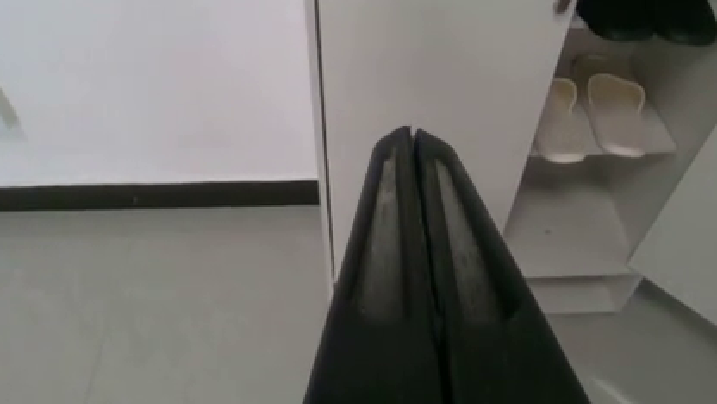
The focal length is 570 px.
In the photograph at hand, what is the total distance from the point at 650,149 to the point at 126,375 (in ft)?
3.330

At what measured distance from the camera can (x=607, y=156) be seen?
1.157 m

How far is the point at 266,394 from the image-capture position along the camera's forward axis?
1069 millimetres

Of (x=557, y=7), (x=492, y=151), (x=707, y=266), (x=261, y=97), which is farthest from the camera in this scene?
(x=261, y=97)

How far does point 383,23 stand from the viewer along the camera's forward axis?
0.594 meters

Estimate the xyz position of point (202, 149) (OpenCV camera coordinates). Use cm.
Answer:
(-32.6, -11.1, 118.1)

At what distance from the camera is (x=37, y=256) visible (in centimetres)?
123.9

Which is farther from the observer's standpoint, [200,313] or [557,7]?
[200,313]

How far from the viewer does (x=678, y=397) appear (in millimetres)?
1077

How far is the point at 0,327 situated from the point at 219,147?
560 millimetres

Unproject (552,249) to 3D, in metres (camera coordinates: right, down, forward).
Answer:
(0.369, 0.089, 1.078)

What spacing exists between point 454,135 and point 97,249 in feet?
2.910

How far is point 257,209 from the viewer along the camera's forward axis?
1315 millimetres

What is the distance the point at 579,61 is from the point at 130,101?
840 mm

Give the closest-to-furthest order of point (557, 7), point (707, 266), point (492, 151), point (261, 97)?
point (557, 7)
point (492, 151)
point (707, 266)
point (261, 97)

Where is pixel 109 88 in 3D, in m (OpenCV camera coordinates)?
(-0.467, -0.212, 1.054)

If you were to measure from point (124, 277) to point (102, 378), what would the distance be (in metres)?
0.215

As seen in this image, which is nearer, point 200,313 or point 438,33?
point 438,33

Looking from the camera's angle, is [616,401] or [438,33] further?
[616,401]

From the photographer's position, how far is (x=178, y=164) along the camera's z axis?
3.990ft

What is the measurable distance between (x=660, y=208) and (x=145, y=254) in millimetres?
1020

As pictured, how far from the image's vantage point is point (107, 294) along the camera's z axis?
3.893ft

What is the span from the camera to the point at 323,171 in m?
0.764
